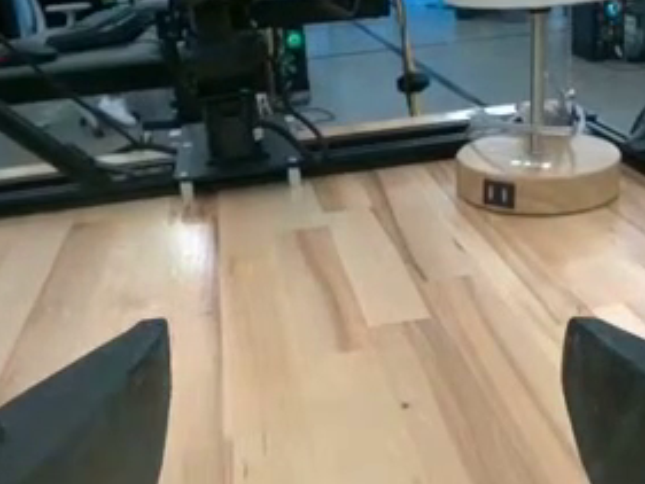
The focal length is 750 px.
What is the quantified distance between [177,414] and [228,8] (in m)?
0.40

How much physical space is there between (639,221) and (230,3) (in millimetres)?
398

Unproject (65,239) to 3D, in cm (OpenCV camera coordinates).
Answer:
(-23.2, -0.2, 66.5)

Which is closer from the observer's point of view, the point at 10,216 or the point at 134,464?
the point at 134,464

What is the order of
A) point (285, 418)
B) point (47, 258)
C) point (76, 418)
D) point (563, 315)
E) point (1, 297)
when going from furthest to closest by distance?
point (47, 258) > point (1, 297) > point (563, 315) > point (285, 418) > point (76, 418)

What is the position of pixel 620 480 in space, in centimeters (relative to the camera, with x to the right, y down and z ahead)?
(3.6, 2.9, 9.2)

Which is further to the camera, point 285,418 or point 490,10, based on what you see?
point 490,10

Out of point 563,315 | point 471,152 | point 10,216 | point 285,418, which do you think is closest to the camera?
point 285,418

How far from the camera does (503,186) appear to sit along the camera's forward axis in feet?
2.04

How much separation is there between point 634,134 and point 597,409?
666 millimetres

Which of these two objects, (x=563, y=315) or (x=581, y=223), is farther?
(x=581, y=223)

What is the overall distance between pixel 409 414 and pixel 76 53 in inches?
44.23

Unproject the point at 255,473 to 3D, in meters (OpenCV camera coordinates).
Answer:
(-0.032, 0.111, 0.361)

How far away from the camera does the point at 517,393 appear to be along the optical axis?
402mm

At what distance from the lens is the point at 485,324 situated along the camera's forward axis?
1.537ft

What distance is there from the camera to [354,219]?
64.7cm

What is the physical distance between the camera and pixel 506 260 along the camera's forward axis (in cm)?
54.7

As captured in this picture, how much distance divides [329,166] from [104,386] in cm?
68.9

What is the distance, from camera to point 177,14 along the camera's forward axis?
2.182 feet

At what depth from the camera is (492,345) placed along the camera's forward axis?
446 mm

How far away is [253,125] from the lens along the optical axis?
754mm

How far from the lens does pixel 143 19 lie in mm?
1340

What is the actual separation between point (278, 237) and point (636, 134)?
13.71 inches
